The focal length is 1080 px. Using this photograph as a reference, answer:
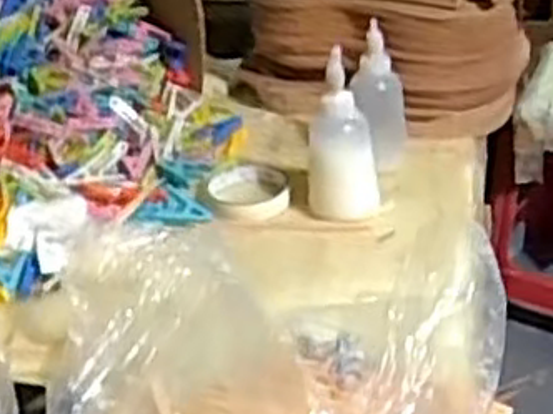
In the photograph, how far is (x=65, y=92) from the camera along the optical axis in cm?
115.1

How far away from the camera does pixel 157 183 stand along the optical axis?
107.7 centimetres

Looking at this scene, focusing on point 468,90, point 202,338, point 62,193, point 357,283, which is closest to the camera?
point 202,338

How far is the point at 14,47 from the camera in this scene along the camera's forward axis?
3.899 ft

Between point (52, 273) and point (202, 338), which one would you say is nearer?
point (202, 338)

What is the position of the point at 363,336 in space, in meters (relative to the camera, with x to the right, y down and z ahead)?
(0.064, 0.093, 0.784)

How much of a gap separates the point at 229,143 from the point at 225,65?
228 mm

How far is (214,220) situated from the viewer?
3.373ft

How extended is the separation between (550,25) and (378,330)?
1913mm

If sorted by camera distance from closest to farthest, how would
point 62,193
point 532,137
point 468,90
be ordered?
1. point 62,193
2. point 468,90
3. point 532,137

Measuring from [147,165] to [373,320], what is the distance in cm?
40.4

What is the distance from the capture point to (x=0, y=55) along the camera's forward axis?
1173mm

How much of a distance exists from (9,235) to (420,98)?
0.446 m

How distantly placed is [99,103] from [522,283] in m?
1.145

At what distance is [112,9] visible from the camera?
49.15 inches

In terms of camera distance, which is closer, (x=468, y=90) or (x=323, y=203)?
(x=323, y=203)

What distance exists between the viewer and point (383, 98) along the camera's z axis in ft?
3.564

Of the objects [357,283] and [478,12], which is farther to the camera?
[478,12]

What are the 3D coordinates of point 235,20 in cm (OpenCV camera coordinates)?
(-7.2, -33.4, 192.1)

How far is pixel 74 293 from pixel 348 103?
0.305 meters

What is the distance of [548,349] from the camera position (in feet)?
6.935

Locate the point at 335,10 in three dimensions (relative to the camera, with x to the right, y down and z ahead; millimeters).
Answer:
(64, -213, 1156)

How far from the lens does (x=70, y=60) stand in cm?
119.1
